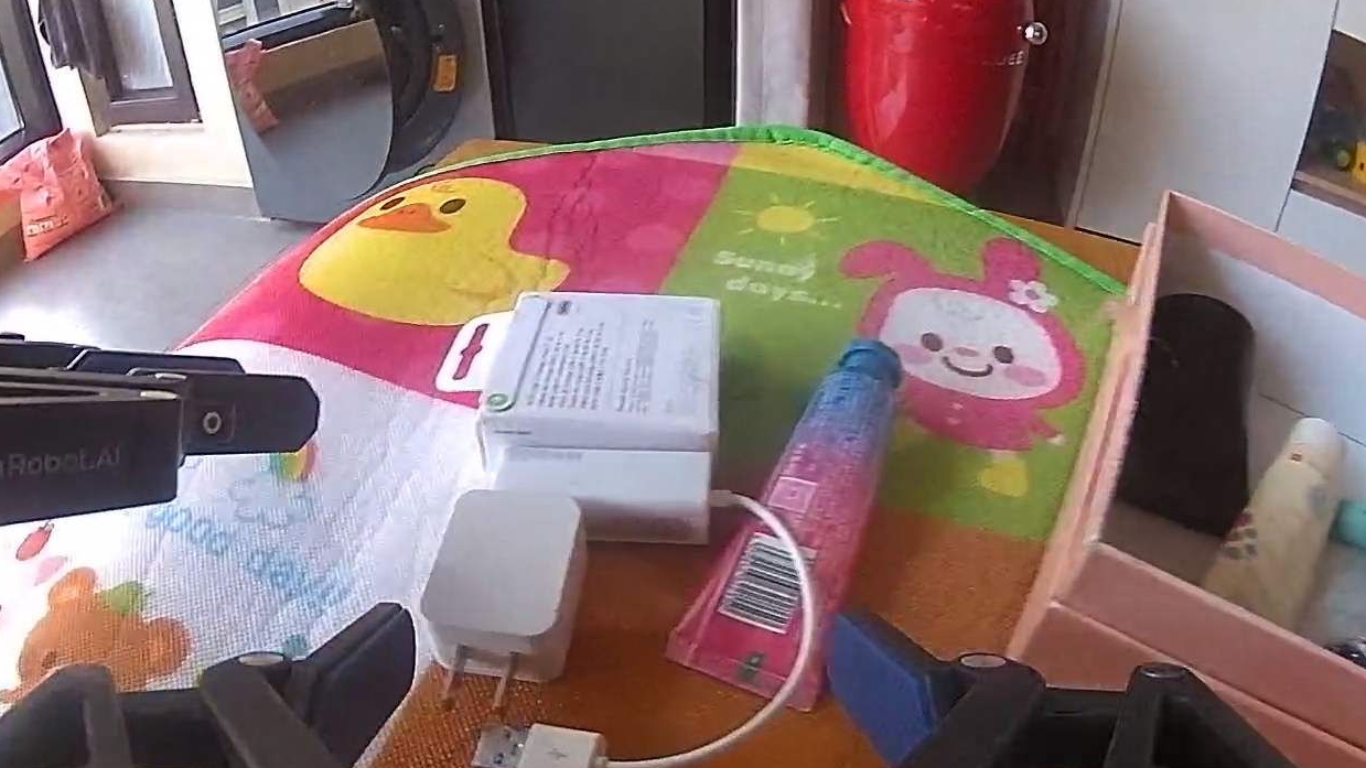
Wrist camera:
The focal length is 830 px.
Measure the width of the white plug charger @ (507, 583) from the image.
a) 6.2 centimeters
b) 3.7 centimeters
b)
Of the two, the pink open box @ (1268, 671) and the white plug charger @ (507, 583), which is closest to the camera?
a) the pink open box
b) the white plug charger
a)
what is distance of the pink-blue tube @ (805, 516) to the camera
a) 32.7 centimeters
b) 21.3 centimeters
b)
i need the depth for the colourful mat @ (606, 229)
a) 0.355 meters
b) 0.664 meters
a)
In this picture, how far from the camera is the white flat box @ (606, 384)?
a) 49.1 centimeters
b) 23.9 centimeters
b)
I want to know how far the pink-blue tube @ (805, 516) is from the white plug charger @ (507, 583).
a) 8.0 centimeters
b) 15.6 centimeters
a)
